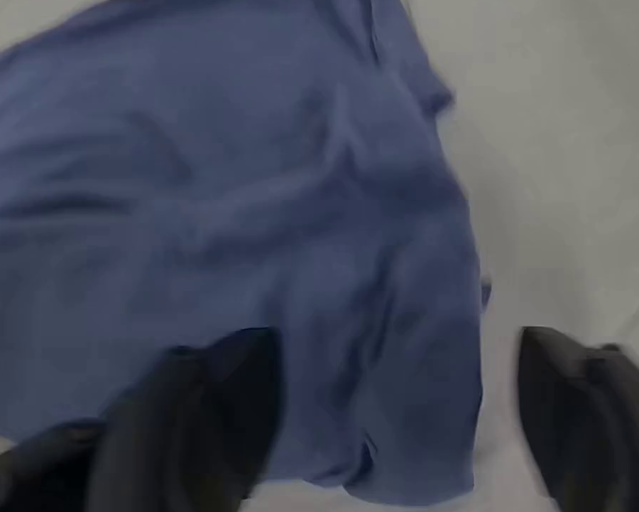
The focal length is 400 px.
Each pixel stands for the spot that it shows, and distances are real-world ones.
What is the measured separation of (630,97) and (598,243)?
0.095 meters

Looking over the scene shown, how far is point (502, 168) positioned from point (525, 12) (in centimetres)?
12.2

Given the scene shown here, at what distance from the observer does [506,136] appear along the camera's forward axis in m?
0.175

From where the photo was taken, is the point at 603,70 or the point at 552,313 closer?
the point at 552,313

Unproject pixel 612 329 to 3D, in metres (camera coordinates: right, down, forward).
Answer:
(0.118, 0.038, 0.138)

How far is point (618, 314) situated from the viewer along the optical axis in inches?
5.45

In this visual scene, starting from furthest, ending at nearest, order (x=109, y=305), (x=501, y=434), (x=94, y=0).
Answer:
(x=94, y=0) > (x=109, y=305) > (x=501, y=434)

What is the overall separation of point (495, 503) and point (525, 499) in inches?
0.47

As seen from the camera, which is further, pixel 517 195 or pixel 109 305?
pixel 109 305

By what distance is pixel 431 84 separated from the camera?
18.5 cm

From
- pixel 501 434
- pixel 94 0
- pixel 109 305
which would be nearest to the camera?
pixel 501 434

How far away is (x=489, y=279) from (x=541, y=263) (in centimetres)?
2.4

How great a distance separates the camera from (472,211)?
16.8 centimetres

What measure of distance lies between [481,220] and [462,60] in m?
0.098

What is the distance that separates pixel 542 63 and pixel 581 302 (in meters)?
0.136

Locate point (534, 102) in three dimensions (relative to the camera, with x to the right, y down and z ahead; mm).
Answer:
(111, -77, 177)

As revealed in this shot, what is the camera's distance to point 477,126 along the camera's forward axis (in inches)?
7.10

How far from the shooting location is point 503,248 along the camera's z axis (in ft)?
0.526

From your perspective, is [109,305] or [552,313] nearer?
[552,313]

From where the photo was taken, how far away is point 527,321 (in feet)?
0.490

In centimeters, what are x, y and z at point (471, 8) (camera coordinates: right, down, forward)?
(9.3, -15.3, 20.6)

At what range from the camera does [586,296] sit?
0.476 ft

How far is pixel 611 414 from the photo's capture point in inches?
2.55
